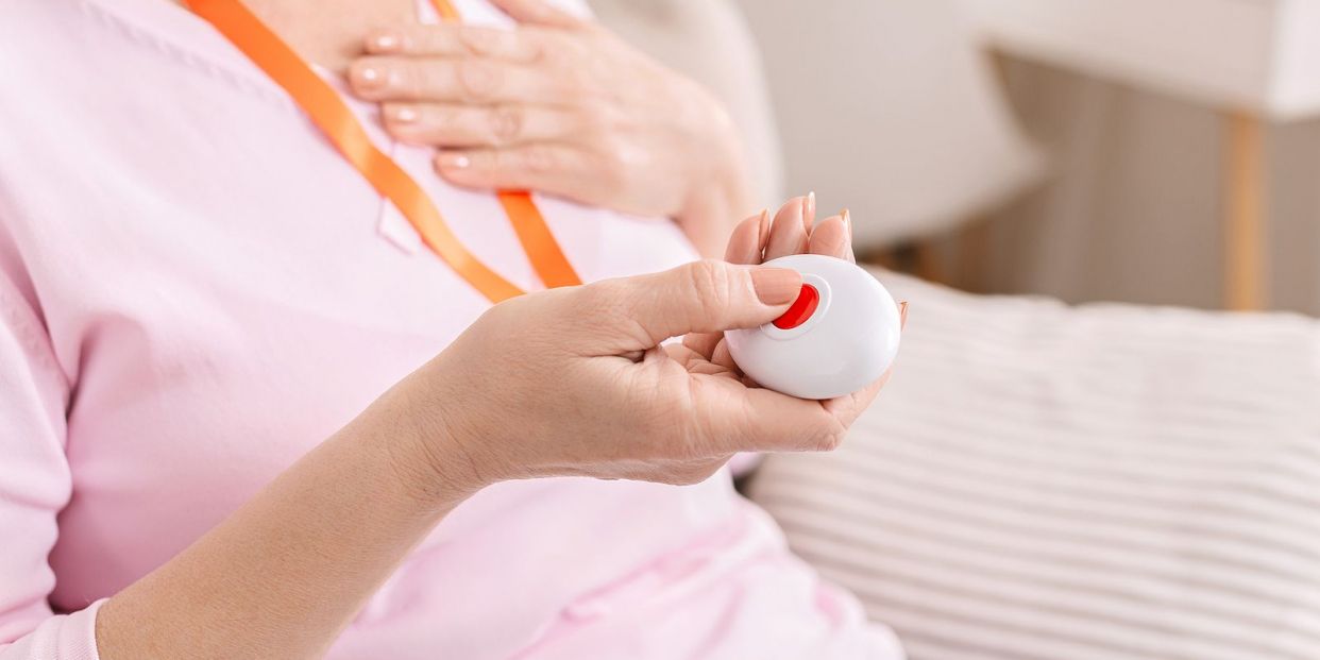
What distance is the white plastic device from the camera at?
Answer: Roughly 71.8 centimetres.
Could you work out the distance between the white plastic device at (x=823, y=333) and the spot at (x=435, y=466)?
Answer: Roughly 15.1 centimetres.
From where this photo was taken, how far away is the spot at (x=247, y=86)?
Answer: Roughly 84.8 centimetres.
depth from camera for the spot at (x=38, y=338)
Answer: Roughly 80.2 centimetres.
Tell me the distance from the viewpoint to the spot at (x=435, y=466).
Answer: Roughly 73.3 centimetres.
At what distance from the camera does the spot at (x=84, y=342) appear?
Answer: Roughly 81.7 centimetres.
